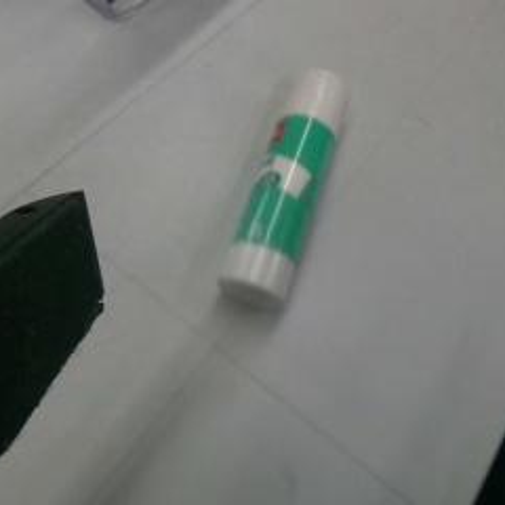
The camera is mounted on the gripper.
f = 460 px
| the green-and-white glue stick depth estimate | 15 cm. |
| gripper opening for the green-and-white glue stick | 2 cm. |
